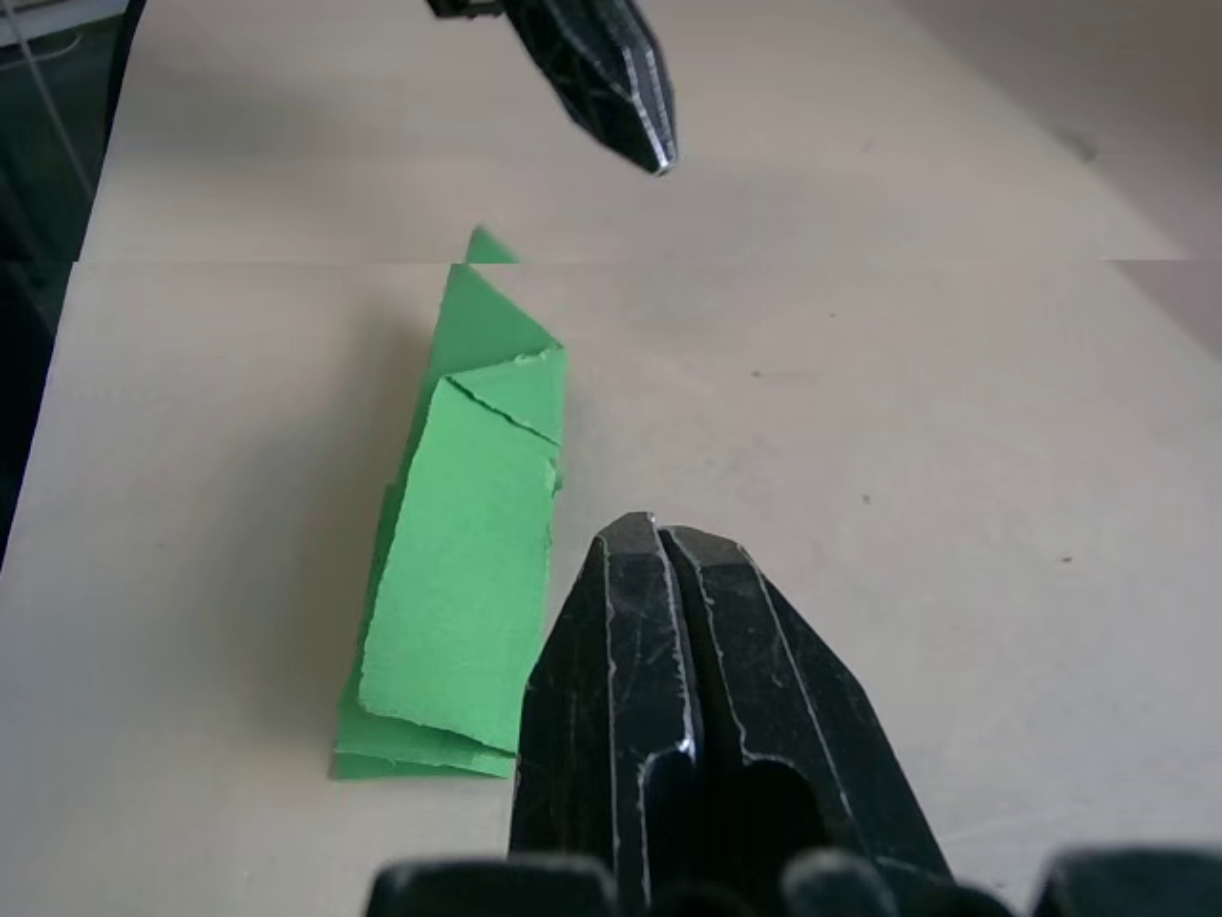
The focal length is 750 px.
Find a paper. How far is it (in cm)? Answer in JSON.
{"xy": [451, 635], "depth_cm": 14.3}
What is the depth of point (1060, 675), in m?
0.170
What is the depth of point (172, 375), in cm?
20.3
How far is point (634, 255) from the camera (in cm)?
24.5
